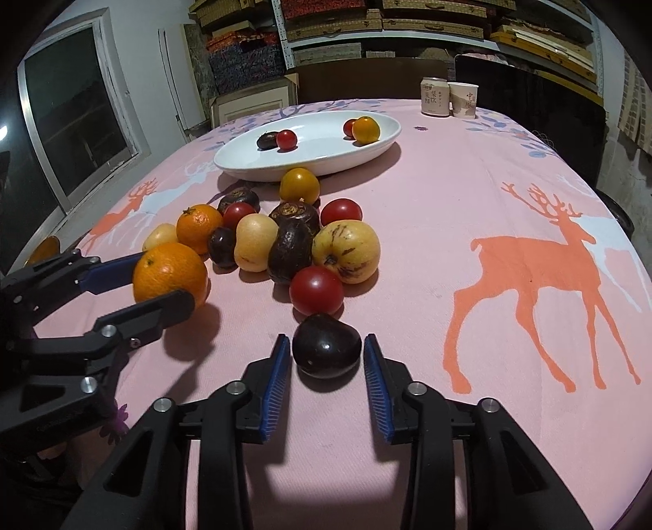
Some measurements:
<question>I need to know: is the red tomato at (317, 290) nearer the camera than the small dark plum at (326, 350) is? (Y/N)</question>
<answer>N.</answer>
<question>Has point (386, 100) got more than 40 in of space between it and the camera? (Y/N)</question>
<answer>N.</answer>
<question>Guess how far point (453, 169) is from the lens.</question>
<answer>Approx. 9.7 in.</answer>
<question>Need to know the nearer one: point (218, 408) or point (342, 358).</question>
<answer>Point (218, 408).</answer>
